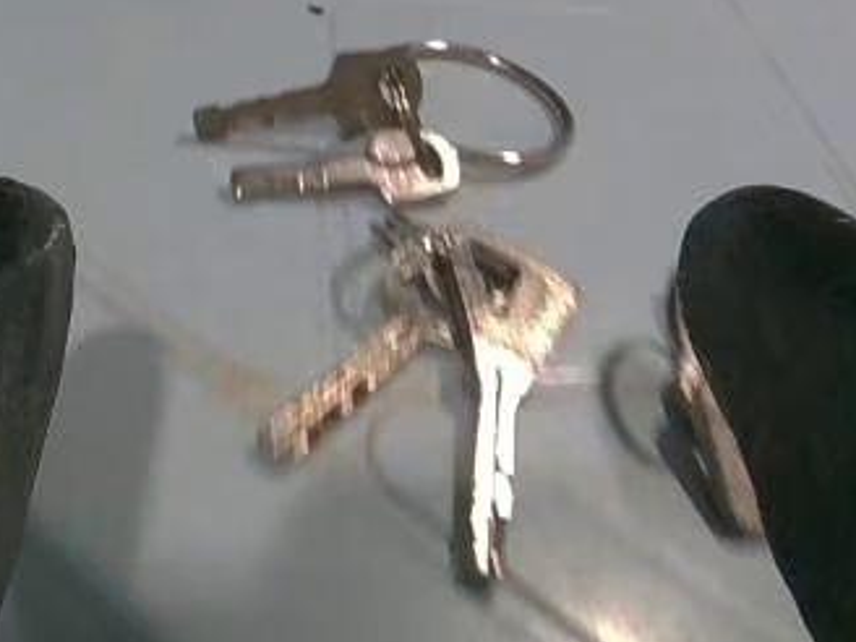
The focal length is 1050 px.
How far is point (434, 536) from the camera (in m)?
0.13
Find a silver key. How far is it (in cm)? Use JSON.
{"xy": [387, 163], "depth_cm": 17.9}
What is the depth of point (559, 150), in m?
0.19
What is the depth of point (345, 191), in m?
0.17
